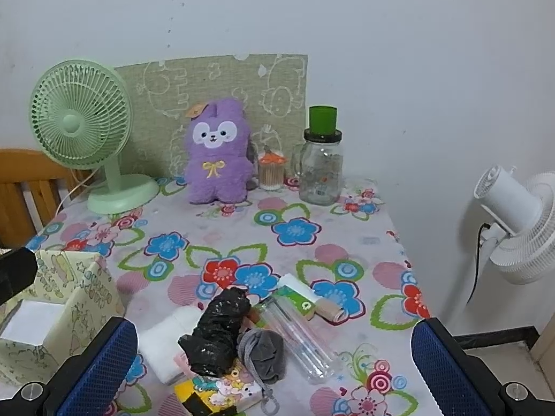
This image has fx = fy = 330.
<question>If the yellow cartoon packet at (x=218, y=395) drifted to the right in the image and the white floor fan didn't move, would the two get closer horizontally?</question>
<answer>yes</answer>
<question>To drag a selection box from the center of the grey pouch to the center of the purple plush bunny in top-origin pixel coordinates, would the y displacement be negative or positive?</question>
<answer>negative</answer>
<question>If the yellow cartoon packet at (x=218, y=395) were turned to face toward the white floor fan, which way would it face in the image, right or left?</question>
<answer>right</answer>
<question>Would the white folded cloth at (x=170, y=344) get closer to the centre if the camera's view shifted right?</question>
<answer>no</answer>
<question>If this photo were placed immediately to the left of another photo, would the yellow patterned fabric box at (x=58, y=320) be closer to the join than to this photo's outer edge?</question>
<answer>no</answer>
